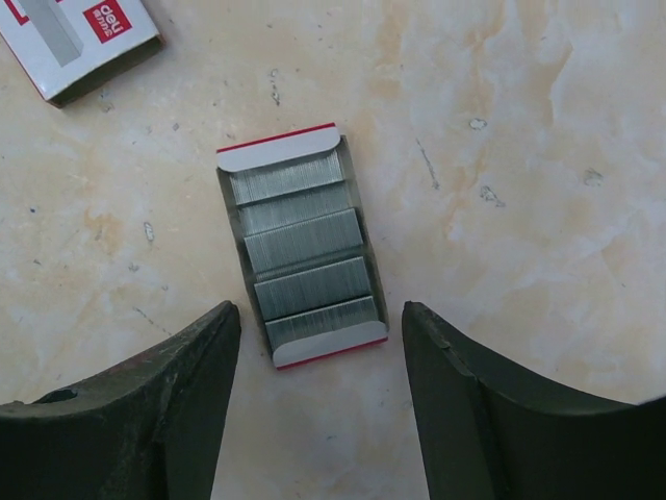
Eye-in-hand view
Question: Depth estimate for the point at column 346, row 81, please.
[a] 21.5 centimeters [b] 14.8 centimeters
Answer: b

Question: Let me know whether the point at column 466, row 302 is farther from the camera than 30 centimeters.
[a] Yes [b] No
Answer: b

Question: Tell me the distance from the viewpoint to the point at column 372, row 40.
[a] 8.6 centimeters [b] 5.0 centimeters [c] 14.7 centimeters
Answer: c

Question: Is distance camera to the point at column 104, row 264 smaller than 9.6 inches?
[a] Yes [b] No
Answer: a

